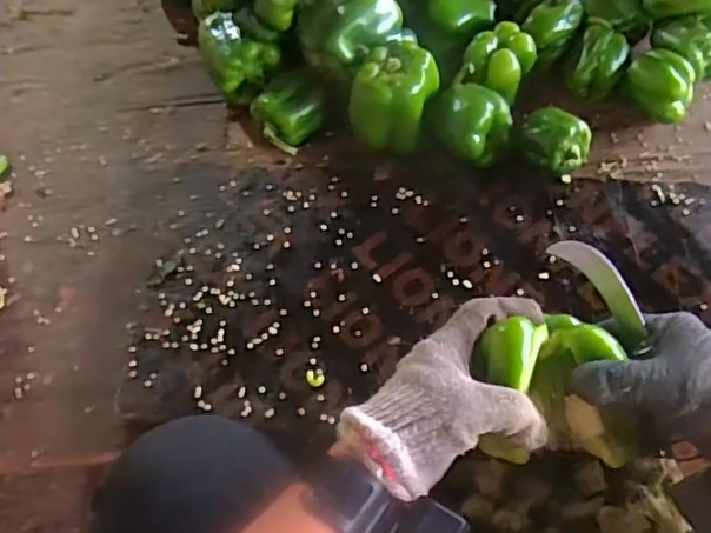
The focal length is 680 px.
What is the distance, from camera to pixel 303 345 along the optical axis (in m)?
0.58

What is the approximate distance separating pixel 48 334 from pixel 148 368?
11.5 centimetres

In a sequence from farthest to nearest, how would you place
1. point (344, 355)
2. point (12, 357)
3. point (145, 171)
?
point (145, 171), point (12, 357), point (344, 355)

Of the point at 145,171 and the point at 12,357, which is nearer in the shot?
the point at 12,357

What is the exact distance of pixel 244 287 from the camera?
0.61 metres

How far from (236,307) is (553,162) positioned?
1.025 feet

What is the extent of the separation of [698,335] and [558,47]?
1.221 ft

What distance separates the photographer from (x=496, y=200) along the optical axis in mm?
633

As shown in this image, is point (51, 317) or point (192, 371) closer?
point (192, 371)

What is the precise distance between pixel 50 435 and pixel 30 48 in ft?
1.51

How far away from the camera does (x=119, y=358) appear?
604mm

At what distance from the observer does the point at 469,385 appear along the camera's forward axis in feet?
1.28

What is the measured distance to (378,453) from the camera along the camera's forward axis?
372 millimetres

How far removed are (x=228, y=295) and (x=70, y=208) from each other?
0.20 meters

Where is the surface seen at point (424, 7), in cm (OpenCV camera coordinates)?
(7.1, -25.9, 70.7)

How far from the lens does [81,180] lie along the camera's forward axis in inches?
28.02

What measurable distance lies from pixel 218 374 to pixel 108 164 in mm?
270

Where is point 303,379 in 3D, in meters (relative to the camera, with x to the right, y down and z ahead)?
(-0.042, 0.094, 0.563)

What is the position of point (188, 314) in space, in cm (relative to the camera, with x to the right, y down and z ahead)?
(-14.3, 4.3, 60.7)

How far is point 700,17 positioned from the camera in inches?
25.29

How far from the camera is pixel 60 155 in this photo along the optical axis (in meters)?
0.73

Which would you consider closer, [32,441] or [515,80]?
[32,441]

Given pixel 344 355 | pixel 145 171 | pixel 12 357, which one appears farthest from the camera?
pixel 145 171
